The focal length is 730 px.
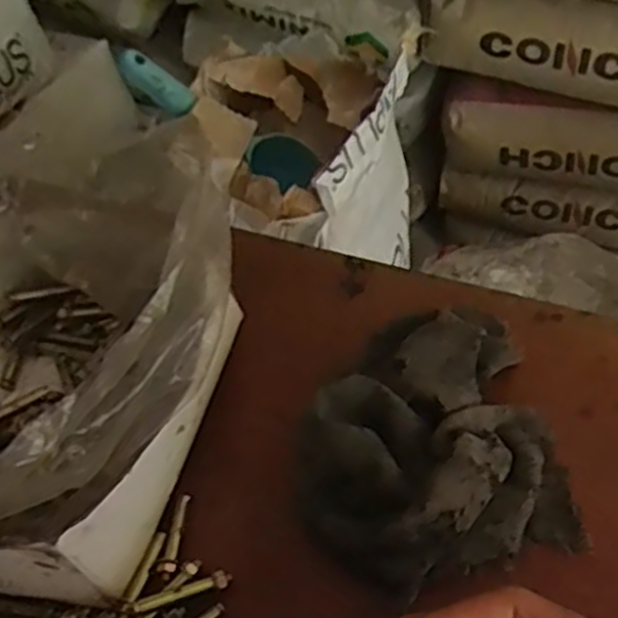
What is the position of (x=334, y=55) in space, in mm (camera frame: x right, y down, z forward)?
(33, -239, 787)

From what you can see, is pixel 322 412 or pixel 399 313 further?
pixel 399 313

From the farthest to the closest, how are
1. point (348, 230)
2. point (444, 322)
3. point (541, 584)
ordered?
point (348, 230)
point (444, 322)
point (541, 584)

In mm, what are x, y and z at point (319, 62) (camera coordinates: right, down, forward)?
(18, -234, 793)

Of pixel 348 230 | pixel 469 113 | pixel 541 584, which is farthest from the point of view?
pixel 469 113

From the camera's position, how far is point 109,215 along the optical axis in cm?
44.2

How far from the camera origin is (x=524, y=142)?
1.023 metres

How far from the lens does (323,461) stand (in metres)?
0.364

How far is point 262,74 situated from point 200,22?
0.375 meters

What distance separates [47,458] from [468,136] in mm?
841

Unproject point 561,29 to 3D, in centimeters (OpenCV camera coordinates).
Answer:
(30.5, -32.3, 90.8)

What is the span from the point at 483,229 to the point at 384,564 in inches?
35.37

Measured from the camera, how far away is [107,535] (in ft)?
1.146

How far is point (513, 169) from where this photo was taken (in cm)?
104.9

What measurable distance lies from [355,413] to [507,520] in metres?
0.095

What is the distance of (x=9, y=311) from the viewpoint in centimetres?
47.3

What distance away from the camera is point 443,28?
0.978 metres

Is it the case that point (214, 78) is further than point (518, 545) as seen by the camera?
Yes

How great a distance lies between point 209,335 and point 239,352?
0.280 ft

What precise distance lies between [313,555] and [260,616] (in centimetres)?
3.9

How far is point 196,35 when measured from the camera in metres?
1.139

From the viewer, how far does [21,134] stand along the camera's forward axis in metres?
0.999
